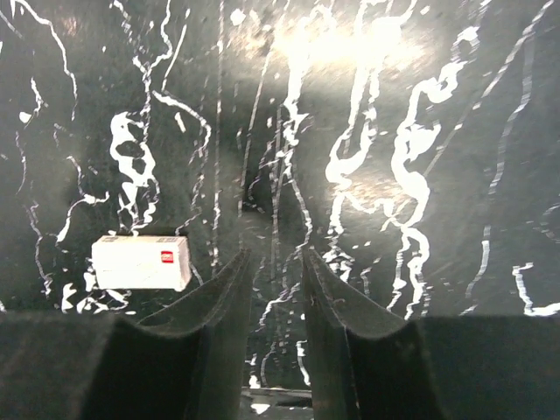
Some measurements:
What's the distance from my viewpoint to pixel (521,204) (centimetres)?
I'd say 21.7 centimetres.
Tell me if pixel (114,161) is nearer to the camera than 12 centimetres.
No.
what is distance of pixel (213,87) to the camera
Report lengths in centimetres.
Approximately 19.3 centimetres.
